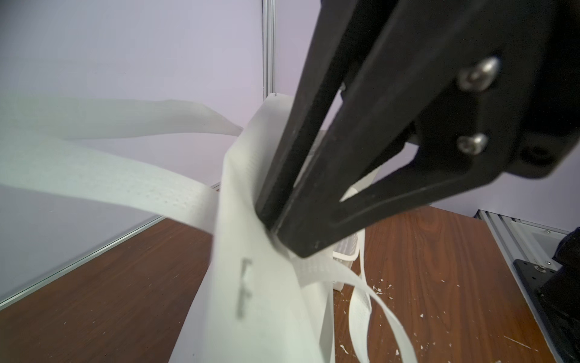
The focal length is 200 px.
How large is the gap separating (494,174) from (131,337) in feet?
1.259

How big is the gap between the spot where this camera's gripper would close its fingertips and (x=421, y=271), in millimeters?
381

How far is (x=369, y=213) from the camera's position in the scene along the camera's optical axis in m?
0.069

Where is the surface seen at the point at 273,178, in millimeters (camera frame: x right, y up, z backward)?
(-6, 5, -73)

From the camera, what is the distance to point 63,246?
1.141 feet

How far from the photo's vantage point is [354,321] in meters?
0.294

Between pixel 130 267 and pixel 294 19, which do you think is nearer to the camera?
pixel 130 267

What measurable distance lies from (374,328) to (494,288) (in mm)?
247

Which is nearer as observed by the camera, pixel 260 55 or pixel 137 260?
pixel 137 260

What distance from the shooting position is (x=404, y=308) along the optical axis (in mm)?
314

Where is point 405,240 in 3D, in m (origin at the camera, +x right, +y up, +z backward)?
(0.250, -0.098, -0.440)

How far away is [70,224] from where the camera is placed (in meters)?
0.349

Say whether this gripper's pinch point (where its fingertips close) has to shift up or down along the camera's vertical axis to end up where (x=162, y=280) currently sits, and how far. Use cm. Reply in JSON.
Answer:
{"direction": "down", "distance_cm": 8.5}

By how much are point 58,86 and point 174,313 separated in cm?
35.4

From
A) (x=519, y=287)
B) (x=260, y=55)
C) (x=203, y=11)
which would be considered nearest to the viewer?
(x=519, y=287)

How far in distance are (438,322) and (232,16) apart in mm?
720

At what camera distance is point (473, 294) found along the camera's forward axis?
34.1 centimetres

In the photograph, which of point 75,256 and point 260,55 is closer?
point 75,256

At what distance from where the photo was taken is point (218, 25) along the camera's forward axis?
1.576 feet

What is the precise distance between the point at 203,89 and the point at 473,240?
705 mm

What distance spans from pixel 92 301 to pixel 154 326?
11.3 cm

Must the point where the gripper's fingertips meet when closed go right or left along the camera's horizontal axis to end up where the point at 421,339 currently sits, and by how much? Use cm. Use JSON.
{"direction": "right", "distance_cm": 18.0}

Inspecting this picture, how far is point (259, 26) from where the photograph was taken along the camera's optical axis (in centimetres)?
58.4

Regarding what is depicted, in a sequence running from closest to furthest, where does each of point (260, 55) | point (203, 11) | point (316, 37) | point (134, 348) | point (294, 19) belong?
point (316, 37) < point (134, 348) < point (203, 11) < point (294, 19) < point (260, 55)

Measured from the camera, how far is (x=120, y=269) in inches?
13.65

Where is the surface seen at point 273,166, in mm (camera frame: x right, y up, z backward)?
(-6, 9, -74)

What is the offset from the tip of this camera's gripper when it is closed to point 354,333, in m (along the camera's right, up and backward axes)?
(0.089, -0.132, -0.186)
